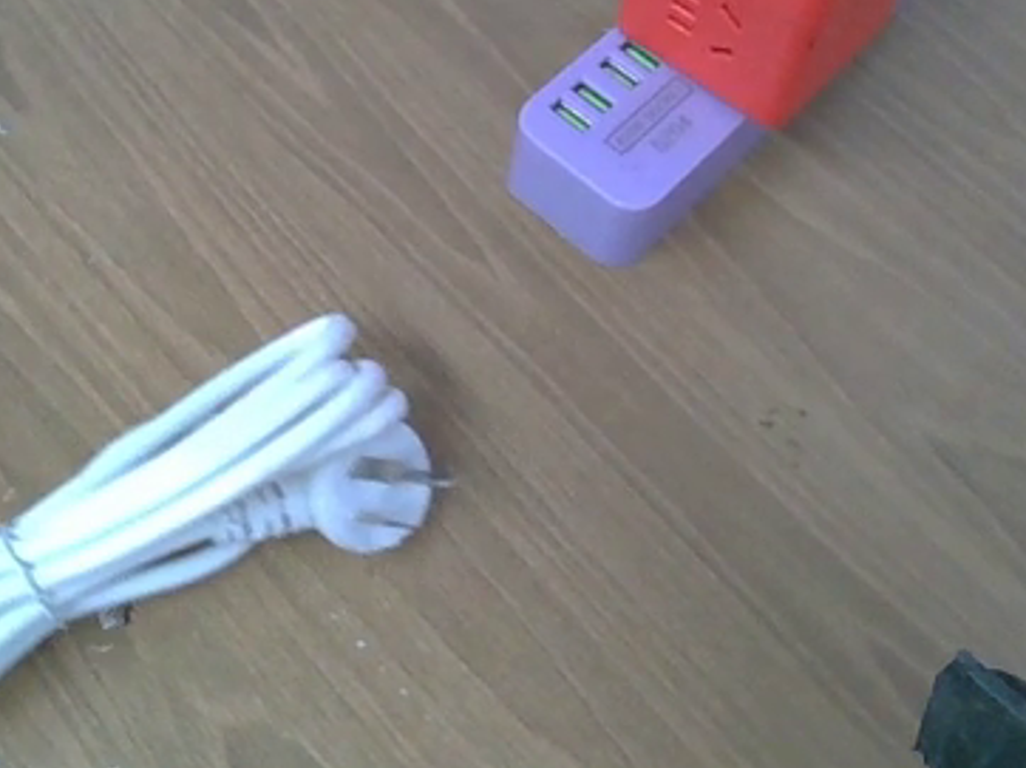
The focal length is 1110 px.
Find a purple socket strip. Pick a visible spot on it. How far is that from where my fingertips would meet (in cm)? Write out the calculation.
Where the fingertips would meet: at (407, 742), depth ≈ 9.6 cm
Purple socket strip: at (627, 143), depth ≈ 31.3 cm
Ahead = object depth - fingertip depth = 31.3 - 9.6 = 21.7 cm
Right of the fingertips ≈ 6.3 cm
Down from the fingertips ≈ -9.4 cm
Total distance = √(ahead² + right² + down²) = √(21.7² + 6.3² + (-9.4)²) = 24.5 cm
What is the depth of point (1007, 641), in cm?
28.3
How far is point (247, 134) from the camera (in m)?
0.351
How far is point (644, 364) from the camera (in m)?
0.317
